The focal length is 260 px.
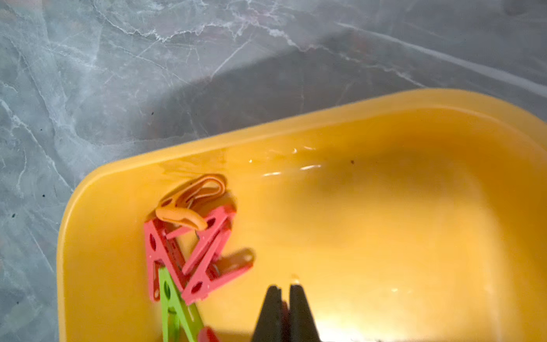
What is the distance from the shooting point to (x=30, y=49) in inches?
11.10

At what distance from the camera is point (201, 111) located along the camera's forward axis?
0.200m

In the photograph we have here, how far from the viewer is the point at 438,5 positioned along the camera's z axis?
14.3cm

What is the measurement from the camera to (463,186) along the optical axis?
138 mm

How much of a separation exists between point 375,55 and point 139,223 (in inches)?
7.51

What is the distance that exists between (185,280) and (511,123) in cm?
19.9

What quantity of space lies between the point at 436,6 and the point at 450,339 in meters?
0.170

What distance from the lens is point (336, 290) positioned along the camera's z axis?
0.535 feet

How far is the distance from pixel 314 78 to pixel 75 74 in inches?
9.44

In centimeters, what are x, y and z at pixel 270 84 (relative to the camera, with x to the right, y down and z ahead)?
(-0.1, -5.7, 17.9)

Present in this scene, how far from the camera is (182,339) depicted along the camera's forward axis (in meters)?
0.203

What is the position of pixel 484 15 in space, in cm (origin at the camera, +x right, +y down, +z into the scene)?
(11.5, -7.9, 13.5)

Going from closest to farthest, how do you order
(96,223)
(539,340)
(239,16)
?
(539,340) < (96,223) < (239,16)

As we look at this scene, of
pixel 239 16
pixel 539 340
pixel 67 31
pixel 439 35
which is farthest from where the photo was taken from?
pixel 67 31

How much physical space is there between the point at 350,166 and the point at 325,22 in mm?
89

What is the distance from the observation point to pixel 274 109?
0.178 m

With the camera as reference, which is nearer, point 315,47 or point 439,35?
point 439,35

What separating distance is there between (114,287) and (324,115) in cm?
17.2

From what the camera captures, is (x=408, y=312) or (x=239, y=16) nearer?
(x=408, y=312)

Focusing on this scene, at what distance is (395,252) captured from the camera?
0.151 metres

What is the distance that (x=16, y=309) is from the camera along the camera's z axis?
287 millimetres

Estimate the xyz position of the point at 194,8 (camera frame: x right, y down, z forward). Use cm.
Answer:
(-6.3, -12.2, 20.2)

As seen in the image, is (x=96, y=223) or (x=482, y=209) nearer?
(x=482, y=209)
